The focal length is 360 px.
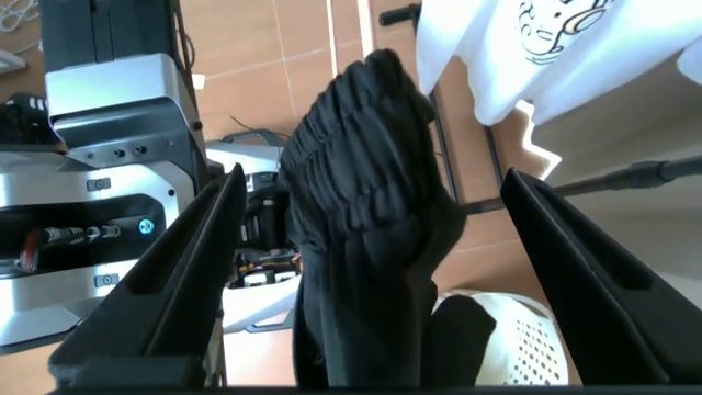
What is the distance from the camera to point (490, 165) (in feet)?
3.941

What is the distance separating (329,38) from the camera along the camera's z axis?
1.300m

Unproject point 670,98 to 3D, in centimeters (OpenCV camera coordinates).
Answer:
(68.9, -21.1, 72.8)

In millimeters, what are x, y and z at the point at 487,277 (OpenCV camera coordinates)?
(480, 267, 1181)

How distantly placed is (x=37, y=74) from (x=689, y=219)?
216.3cm

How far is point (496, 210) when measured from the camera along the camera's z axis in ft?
3.867

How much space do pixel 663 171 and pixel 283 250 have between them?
0.852m

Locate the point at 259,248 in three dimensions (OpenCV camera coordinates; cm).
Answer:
(-24.8, 14.6, 102.2)

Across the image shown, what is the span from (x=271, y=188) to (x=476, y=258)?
72.0cm

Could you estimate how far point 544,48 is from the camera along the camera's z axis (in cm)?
59.4

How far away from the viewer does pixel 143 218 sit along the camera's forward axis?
1.240 ft

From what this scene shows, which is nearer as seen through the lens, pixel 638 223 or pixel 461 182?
pixel 638 223

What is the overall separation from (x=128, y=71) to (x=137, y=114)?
4.5cm

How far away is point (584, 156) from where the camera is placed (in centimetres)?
103.5

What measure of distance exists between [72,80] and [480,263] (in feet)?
3.812

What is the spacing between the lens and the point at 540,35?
578 mm

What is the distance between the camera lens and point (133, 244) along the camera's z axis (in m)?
0.378

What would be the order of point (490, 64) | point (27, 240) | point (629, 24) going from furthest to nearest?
point (490, 64) → point (629, 24) → point (27, 240)

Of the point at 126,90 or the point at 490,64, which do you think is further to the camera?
the point at 490,64

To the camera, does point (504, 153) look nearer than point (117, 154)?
No

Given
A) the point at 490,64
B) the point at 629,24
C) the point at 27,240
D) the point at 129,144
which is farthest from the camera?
the point at 490,64

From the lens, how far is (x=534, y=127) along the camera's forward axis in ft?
3.875

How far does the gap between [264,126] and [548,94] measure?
2.990 ft
